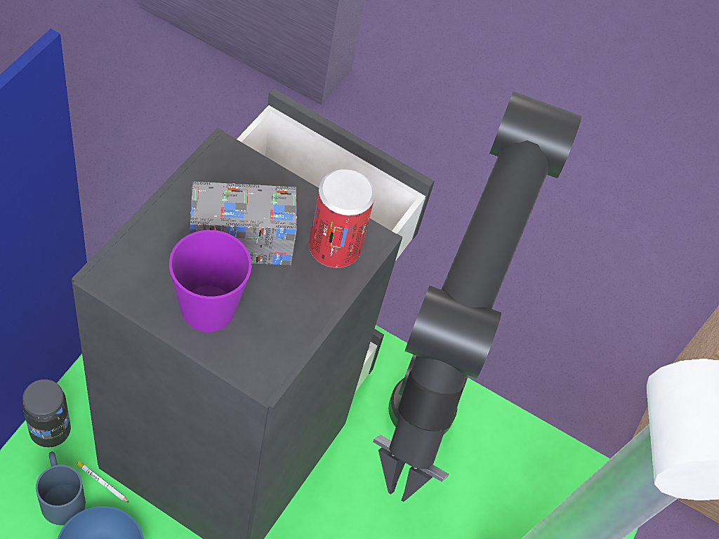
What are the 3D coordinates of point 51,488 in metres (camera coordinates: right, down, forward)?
(-0.485, 0.345, 1.770)

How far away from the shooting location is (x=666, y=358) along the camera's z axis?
3028 mm

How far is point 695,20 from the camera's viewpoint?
12.365 ft

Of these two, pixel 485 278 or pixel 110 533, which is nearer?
pixel 485 278

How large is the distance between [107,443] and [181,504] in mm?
146

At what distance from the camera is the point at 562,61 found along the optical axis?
3578mm

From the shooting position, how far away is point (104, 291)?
133.0 cm

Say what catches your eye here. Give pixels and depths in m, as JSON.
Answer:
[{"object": "pencil", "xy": [102, 481], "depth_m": 1.785}, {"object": "mug", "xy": [60, 492], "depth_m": 1.770}]

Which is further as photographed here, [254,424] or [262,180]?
[262,180]

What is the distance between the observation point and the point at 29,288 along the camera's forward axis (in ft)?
7.473

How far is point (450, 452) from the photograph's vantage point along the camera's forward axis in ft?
6.253

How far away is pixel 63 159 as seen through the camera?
212.8 cm

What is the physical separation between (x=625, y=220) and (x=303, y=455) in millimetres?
1848

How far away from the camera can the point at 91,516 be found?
1.733 m

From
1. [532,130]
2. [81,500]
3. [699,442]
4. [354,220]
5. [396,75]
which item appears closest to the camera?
[699,442]

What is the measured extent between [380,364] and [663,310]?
4.573ft

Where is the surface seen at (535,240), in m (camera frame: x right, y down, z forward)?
(0.498, -0.083, 3.181)

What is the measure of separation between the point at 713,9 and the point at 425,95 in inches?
44.67
